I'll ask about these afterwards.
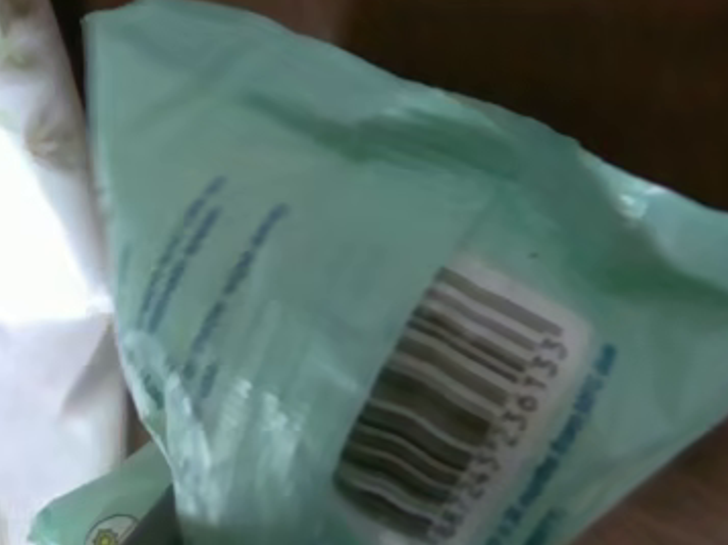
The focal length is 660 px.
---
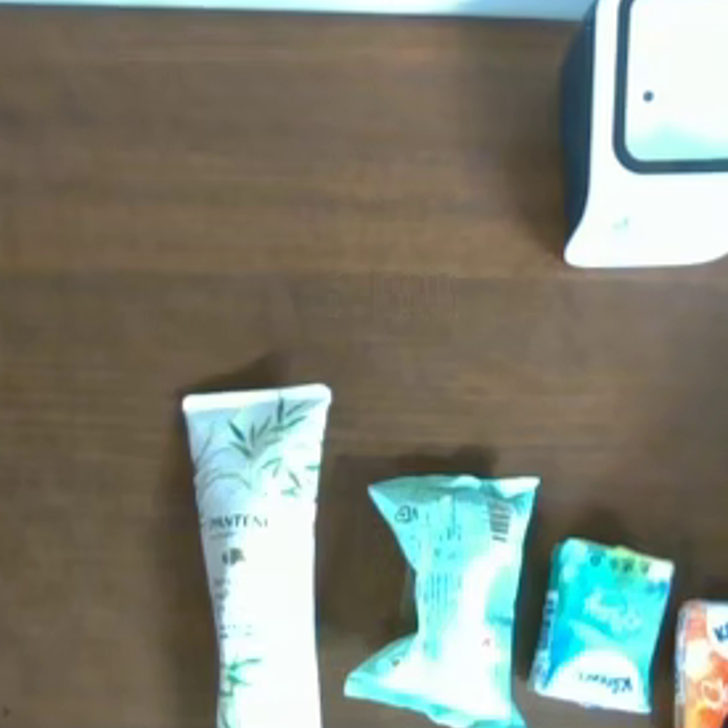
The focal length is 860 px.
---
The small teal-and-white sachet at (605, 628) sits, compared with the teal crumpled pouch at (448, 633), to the right in the photo.
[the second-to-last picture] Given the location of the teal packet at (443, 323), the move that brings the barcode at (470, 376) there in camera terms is 0.2 cm left, 0.5 cm up and 0.0 cm forward.
